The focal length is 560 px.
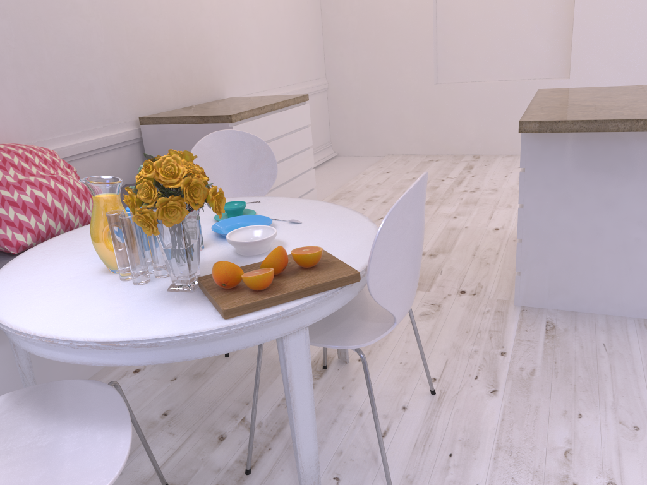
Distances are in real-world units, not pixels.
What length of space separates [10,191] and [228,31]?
251cm

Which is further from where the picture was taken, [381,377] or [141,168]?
[381,377]

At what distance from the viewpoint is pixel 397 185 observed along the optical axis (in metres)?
4.72

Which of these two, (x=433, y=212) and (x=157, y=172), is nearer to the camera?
(x=157, y=172)

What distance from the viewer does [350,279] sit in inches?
53.1

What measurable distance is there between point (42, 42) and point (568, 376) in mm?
2815

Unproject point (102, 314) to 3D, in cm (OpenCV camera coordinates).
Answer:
(-51, 17, 130)

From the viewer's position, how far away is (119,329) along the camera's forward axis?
1.22 metres

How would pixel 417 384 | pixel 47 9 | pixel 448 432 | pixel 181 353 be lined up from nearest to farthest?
pixel 181 353 → pixel 448 432 → pixel 417 384 → pixel 47 9

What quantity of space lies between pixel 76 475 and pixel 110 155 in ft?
8.16

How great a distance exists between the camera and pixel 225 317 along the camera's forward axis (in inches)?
48.3

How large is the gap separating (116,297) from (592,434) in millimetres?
1440

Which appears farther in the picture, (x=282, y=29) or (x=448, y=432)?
(x=282, y=29)

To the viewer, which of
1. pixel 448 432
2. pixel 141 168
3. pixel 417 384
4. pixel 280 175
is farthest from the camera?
pixel 280 175

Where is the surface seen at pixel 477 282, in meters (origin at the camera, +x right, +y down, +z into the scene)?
(0.77, 0.20, 2.79)

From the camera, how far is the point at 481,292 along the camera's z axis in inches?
106

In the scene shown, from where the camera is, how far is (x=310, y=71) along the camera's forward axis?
5609mm

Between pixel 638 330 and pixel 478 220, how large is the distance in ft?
5.06

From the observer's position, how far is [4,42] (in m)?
2.60

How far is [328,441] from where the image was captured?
5.79 feet

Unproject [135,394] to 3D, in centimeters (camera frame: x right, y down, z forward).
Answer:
(-70, 57, 210)

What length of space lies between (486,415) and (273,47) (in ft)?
12.9

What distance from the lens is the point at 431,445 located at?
171 cm
